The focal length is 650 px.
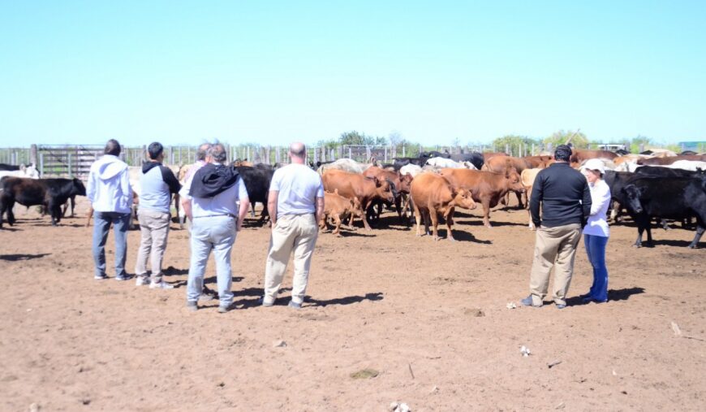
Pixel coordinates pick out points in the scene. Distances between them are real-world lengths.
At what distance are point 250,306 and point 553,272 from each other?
17.5 ft

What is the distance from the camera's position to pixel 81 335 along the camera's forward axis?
6703 mm

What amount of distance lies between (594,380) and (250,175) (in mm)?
13378

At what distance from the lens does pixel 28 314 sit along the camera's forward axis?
752 cm

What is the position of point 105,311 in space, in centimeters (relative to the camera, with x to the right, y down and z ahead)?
(-293, 125, 764)

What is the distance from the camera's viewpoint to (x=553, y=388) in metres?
5.48

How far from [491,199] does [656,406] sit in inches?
513

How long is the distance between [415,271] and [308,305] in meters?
3.19

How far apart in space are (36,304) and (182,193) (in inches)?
92.0

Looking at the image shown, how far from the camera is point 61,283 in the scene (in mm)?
9211

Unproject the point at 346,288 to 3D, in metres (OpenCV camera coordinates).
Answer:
(-0.10, 1.20, 9.42)

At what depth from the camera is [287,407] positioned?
5008mm

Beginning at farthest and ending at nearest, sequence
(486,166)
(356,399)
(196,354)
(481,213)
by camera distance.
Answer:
(486,166)
(481,213)
(196,354)
(356,399)

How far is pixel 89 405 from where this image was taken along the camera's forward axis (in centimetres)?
496

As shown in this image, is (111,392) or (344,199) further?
(344,199)

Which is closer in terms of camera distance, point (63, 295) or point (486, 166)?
point (63, 295)

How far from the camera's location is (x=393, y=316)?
7.70m

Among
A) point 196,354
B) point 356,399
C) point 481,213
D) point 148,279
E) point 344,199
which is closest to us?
point 356,399

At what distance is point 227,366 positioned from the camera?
231 inches

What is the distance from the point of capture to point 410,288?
9477mm

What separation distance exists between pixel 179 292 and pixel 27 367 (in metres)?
3.09

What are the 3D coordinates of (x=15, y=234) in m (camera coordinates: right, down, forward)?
(-7.68, 0.65, 14.66)

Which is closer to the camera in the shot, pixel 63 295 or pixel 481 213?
pixel 63 295
